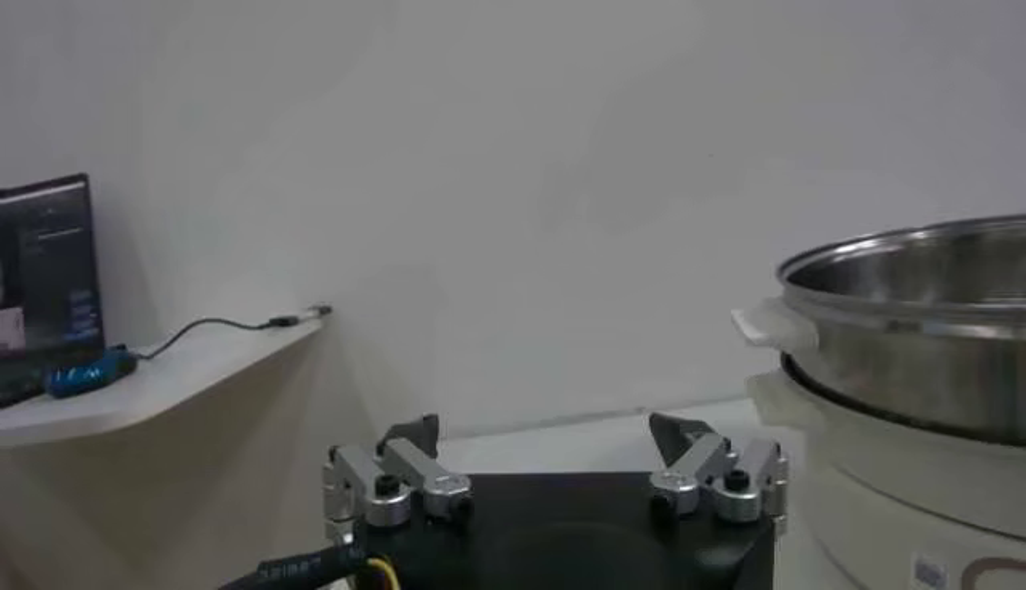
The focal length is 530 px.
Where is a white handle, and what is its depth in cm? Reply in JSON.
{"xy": [771, 324], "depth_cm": 36.5}
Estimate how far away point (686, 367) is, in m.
0.706
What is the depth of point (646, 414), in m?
0.709
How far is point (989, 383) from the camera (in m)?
0.258
